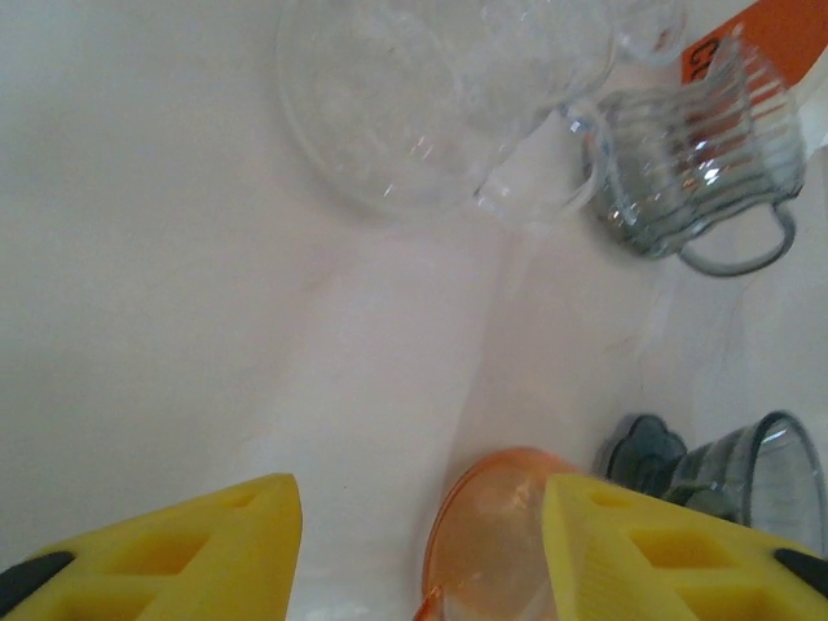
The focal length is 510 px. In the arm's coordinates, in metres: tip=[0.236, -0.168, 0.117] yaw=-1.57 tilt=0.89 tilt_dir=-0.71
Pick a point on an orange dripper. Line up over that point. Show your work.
Orange dripper: at (498, 545)
Spot straight below the gripper: (236, 457)
Gap right in the image ≈ 0.124 m
Gap up in the image ≈ -0.049 m
Image right, in the arm's axes = (cos(yaw), sin(yaw)) = (cos(-1.57), sin(-1.57)) = (0.001, -1.000)
Image up, in the arm's axes = (-sin(yaw), cos(yaw)) = (1.000, 0.001)
Move = gap right * image right + gap up * image up = 0.124 * (0.001, -1.000) + (-0.049) * (1.000, 0.001) = (-0.049, -0.124) m
Goal = tip + move = (0.236, -0.168) + (-0.049, -0.124) = (0.187, -0.292) m
Length of the move = sqrt((-0.049)^2 + (-0.124)^2) = 0.133 m
Lined up before the move (within 0.02 m)? 0.133 >= 0.02, so no
